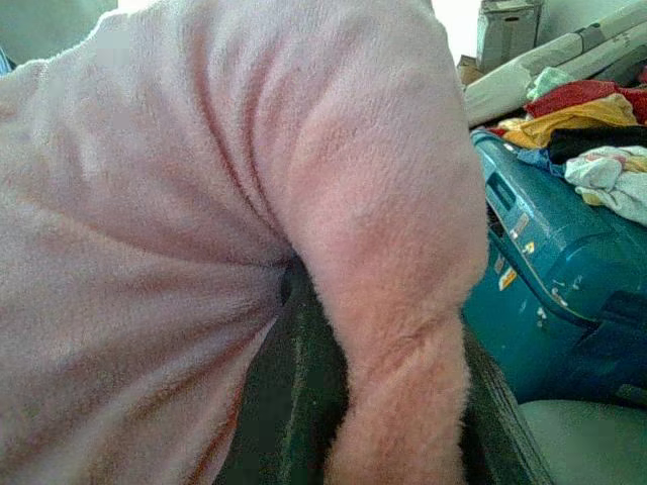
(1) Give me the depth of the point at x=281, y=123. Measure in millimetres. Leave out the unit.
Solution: 80
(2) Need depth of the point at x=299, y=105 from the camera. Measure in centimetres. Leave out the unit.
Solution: 7.7
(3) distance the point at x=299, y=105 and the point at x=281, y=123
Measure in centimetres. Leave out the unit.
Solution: 0.5
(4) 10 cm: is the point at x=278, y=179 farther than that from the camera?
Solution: No.
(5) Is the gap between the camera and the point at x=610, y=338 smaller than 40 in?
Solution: Yes.
